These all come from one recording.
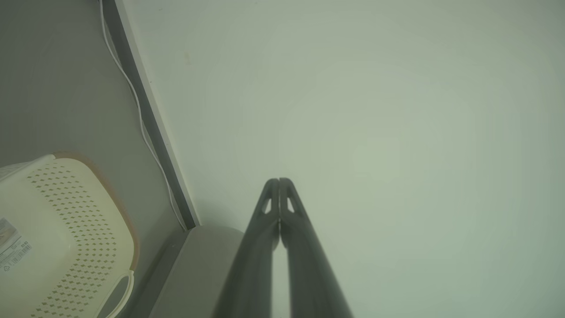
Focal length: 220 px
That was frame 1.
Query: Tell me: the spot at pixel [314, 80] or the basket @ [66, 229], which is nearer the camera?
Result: The basket @ [66, 229]
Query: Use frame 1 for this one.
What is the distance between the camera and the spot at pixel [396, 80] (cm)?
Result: 64.6 centimetres
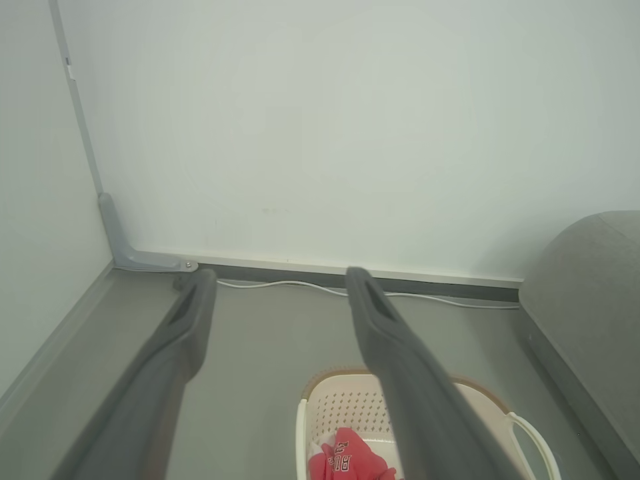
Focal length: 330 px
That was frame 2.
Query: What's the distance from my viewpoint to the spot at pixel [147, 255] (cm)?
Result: 81.6 centimetres
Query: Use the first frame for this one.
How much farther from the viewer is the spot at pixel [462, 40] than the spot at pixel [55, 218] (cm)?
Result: 15.4 centimetres
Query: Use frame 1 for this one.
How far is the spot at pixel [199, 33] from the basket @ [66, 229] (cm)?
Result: 60.0 centimetres
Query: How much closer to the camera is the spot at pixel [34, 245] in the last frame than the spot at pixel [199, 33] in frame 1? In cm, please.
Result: 8.8 centimetres
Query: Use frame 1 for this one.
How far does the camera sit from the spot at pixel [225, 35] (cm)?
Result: 61.2 centimetres
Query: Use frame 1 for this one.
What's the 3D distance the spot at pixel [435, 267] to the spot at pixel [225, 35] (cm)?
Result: 132.7 centimetres
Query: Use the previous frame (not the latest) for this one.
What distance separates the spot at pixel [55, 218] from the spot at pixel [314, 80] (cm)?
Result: 72.9 centimetres
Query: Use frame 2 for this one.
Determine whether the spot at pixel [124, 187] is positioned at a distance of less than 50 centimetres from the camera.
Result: No
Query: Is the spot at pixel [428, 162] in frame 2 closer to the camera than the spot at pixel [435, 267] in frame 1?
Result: Yes
